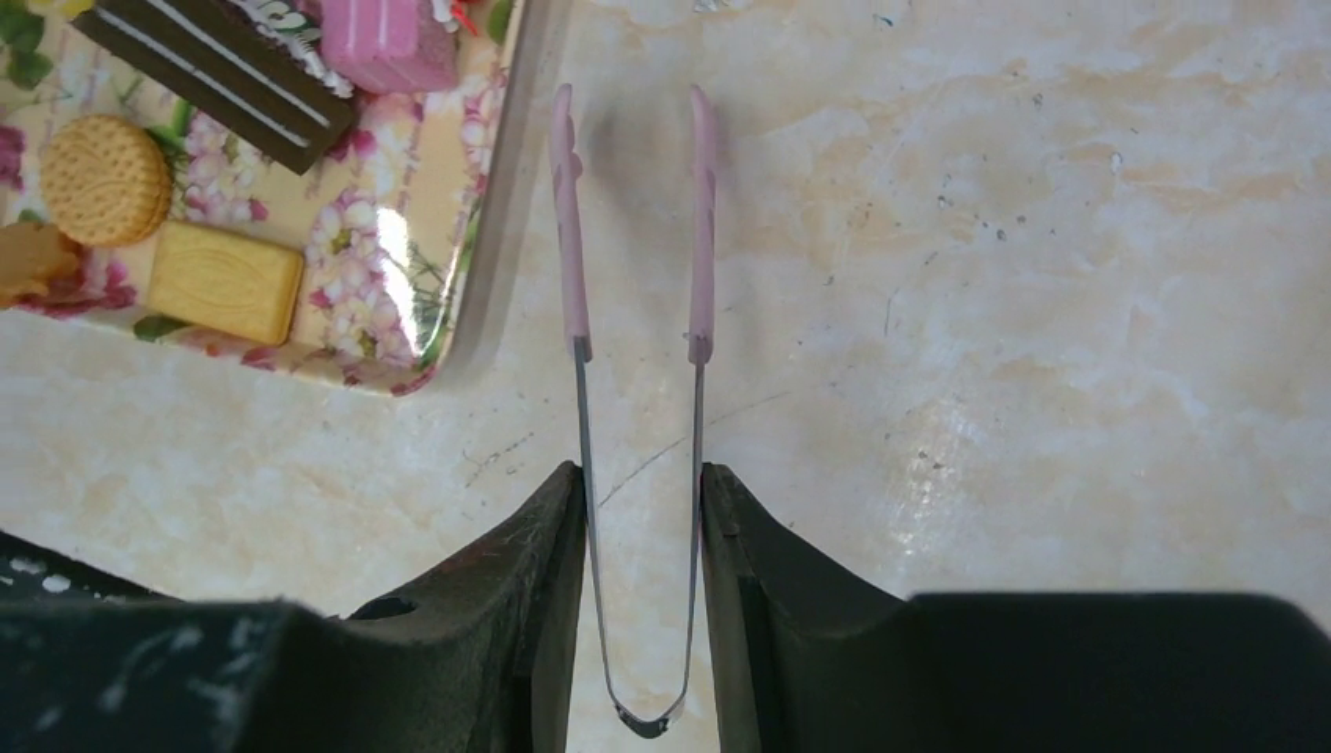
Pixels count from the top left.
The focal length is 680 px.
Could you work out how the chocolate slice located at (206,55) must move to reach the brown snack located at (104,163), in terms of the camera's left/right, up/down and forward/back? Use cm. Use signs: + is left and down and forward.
(+7.1, +1.5, +5.0)
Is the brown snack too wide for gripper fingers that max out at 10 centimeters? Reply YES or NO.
NO
